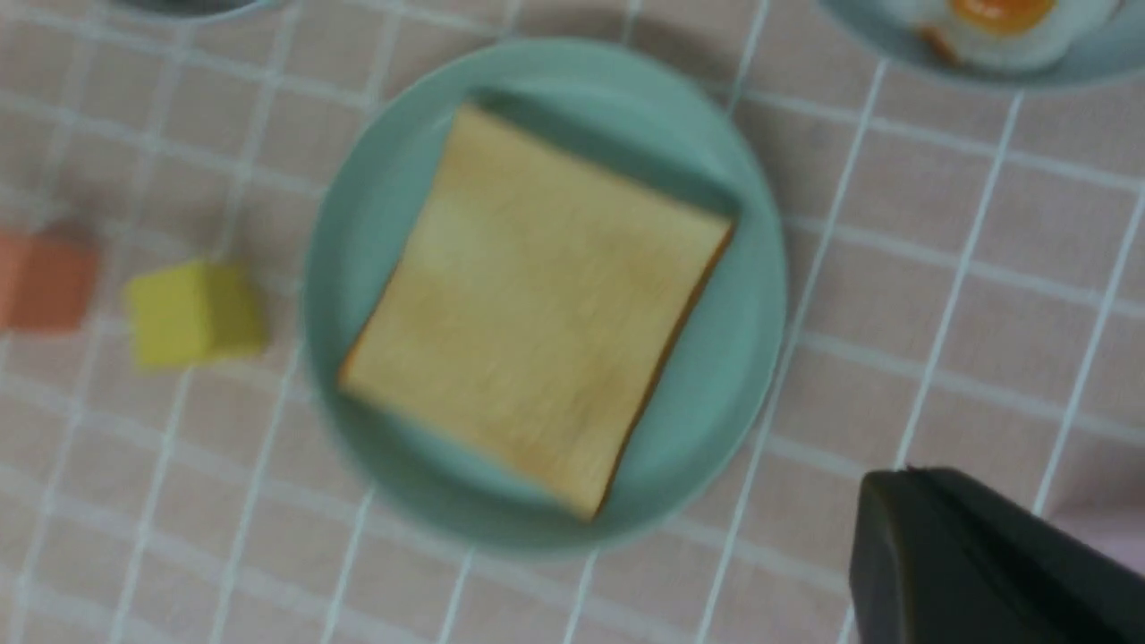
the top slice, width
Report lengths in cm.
I'd put it at 11.3 centimetres.
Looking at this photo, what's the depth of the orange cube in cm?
The orange cube sits about 34.3 centimetres away.
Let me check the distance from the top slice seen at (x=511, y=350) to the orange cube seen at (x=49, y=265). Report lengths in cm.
roughly 20.4 centimetres
